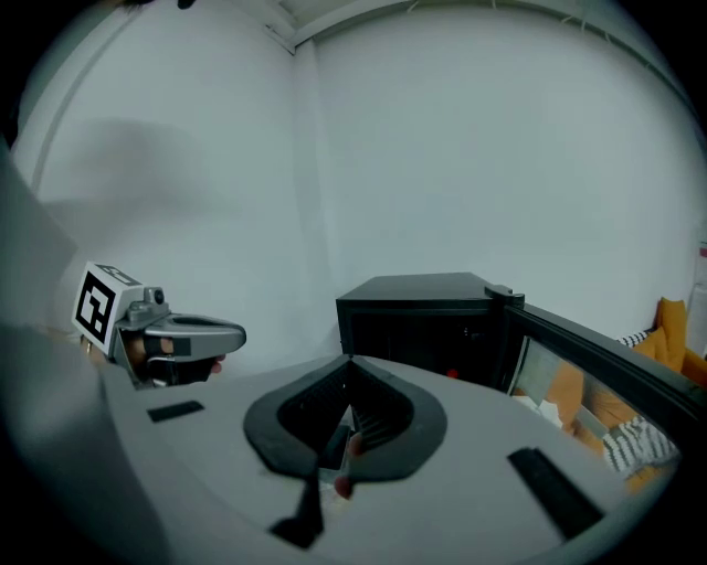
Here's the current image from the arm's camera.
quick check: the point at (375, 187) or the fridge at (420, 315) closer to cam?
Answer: The fridge at (420, 315).
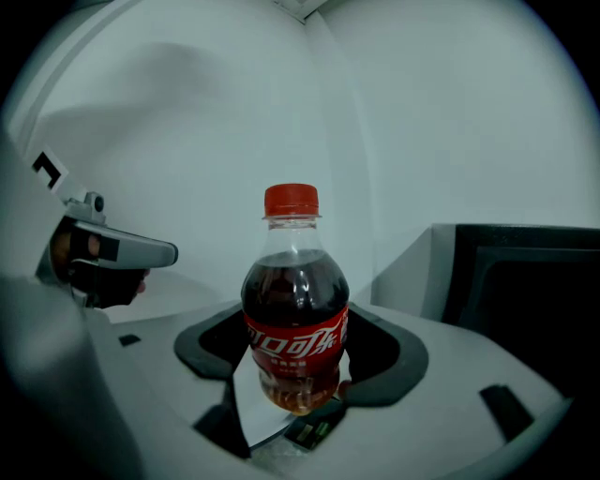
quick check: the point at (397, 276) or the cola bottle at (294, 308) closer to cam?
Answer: The cola bottle at (294, 308).
